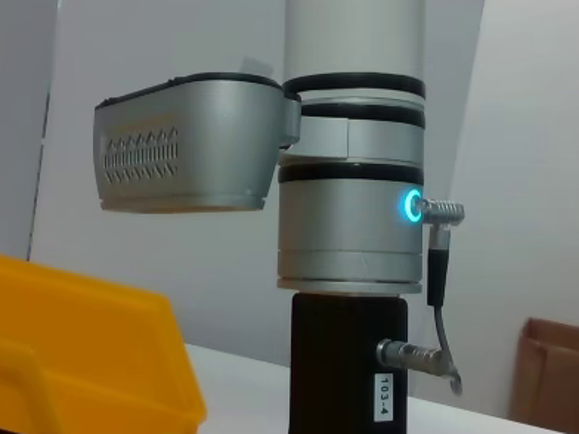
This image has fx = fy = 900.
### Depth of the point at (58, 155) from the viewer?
88.2 cm

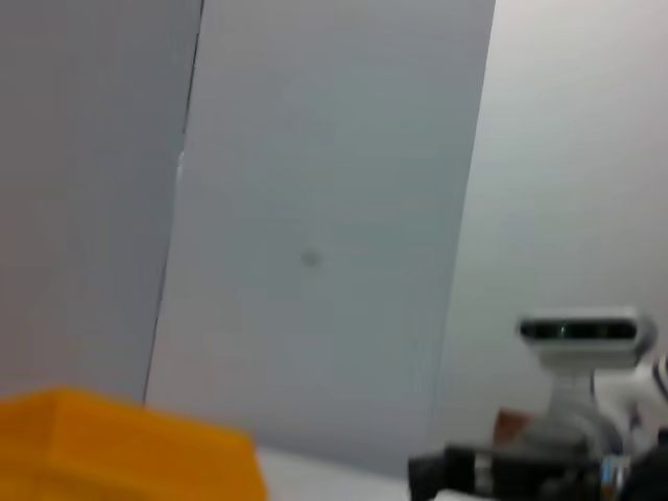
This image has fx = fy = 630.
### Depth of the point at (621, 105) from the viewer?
229.0 cm

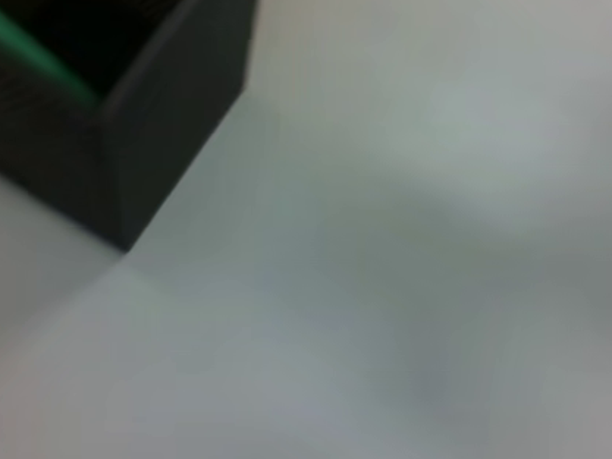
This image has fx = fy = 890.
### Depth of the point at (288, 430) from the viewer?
27.2 cm

